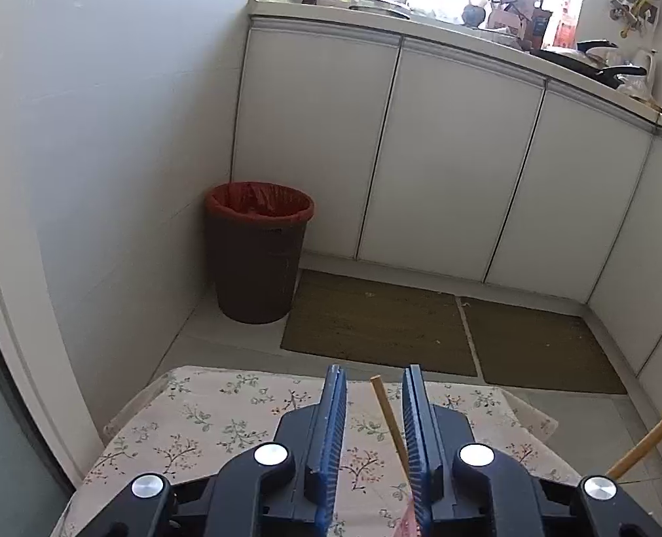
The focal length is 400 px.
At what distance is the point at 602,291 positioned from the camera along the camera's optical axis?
43.42 inches

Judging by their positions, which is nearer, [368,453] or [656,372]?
[368,453]

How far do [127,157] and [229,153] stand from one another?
515 mm

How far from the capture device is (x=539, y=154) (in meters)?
0.98

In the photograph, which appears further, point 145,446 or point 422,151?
point 422,151

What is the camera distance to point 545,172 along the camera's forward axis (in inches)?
39.31

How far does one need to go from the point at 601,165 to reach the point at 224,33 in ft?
3.51

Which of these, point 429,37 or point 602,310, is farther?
point 602,310

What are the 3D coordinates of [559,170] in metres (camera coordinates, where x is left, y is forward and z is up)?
(-0.638, 0.989, 0.286)

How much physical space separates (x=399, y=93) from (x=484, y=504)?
1.03 metres

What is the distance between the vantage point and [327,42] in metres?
0.92

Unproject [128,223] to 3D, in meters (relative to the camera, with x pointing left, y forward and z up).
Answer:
(0.349, 0.630, 0.078)

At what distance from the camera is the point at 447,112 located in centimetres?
96.4

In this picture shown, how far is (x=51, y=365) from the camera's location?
30.3cm

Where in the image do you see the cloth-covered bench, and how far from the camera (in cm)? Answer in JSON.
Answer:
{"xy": [220, 428], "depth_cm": 42.6}

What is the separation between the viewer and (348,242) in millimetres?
1189

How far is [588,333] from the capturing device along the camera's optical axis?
1.16m

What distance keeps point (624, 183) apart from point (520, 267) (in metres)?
0.44
